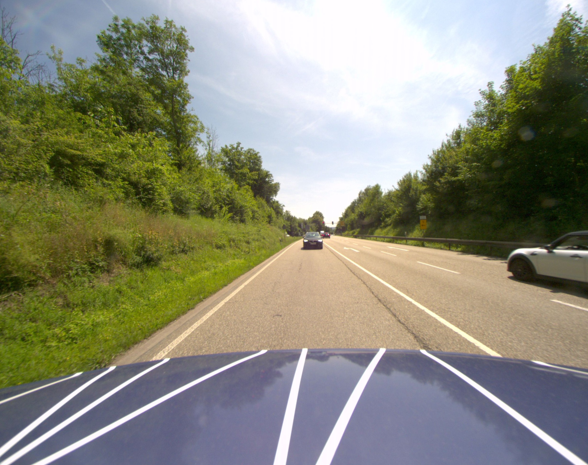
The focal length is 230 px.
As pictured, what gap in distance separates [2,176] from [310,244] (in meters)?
16.0

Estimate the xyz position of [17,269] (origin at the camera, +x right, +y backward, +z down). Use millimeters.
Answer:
(-4609, -4096, 618)

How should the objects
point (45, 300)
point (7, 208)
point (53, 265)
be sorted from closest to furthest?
point (45, 300)
point (53, 265)
point (7, 208)

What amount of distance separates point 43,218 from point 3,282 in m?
2.32

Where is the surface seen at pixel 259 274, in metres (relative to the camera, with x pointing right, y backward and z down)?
(-1.35, -9.27, 1.68)

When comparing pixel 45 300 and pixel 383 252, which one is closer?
pixel 45 300

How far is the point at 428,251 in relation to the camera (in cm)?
1640

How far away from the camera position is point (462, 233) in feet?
59.6

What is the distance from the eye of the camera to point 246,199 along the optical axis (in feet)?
81.9

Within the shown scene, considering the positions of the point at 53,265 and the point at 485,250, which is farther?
the point at 485,250

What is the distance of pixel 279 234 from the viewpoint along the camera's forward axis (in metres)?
38.5

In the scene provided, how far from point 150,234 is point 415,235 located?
85.4 feet

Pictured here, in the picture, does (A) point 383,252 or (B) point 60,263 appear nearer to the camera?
(B) point 60,263

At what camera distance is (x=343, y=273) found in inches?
346

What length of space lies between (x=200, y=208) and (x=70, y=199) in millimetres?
8706

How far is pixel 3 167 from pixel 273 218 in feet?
114

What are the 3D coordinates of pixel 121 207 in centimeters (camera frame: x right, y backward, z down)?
(-638, -889, -92)

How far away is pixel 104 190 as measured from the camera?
29.5 ft

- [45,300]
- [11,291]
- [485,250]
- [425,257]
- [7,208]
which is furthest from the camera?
[485,250]

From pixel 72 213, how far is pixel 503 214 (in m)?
21.9

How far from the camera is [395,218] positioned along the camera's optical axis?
122 feet

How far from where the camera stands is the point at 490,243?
12435 mm

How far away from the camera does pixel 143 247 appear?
7130 millimetres
